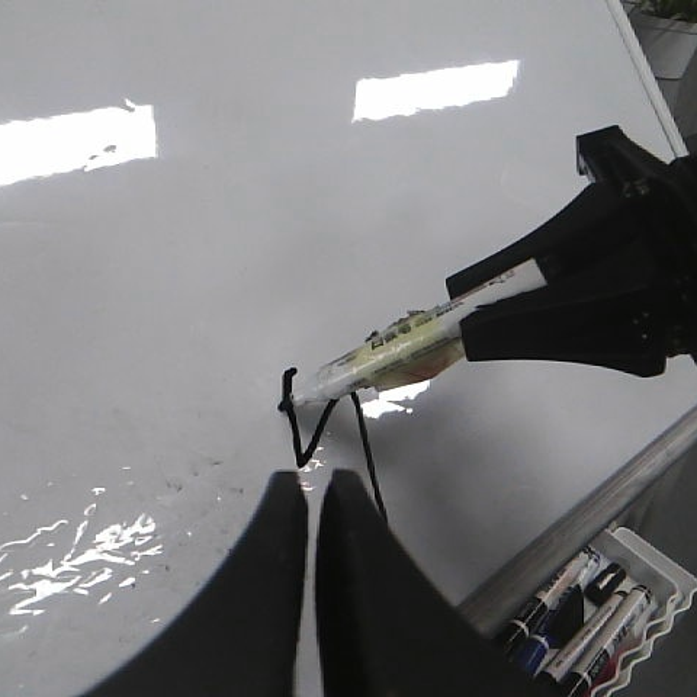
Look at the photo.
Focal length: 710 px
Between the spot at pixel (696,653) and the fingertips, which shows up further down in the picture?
the spot at pixel (696,653)
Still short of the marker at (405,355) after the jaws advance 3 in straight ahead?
yep
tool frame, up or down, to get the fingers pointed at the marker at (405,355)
down
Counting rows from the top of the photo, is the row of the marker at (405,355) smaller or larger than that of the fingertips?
smaller
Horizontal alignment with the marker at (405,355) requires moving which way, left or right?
right
